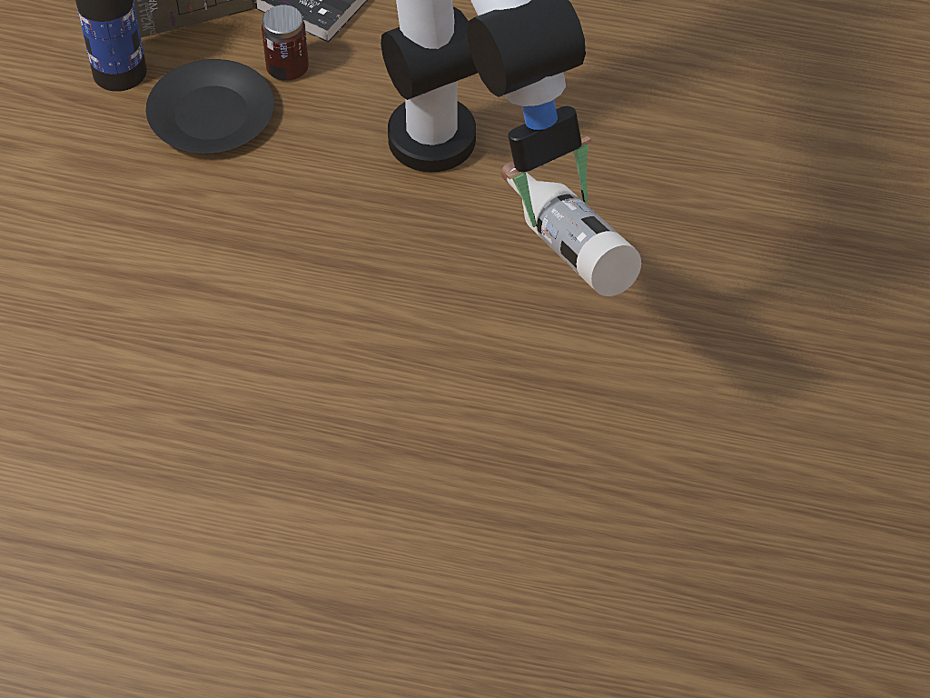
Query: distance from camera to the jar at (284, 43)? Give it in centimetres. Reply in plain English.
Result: The camera's distance to the jar at (284, 43) comes out to 291 cm.
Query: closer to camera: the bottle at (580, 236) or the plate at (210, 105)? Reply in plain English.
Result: Looking at the bottle at (580, 236) and the plate at (210, 105), the camera sits closer to the bottle.
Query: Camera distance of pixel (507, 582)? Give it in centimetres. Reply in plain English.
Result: Measured from the camera, pixel (507, 582) is 246 cm away.
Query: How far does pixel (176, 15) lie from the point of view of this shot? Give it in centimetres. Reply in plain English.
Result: Looking through the camera, pixel (176, 15) is about 304 cm away.
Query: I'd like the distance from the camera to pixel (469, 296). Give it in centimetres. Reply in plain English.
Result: The camera's distance to pixel (469, 296) comes out to 274 cm.
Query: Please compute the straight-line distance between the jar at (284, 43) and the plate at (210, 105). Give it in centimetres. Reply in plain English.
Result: Between the jar at (284, 43) and the plate at (210, 105), the distance is 16 cm.
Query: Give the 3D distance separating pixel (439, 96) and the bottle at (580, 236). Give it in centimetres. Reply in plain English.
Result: The distance from pixel (439, 96) to the bottle at (580, 236) is 46 cm.
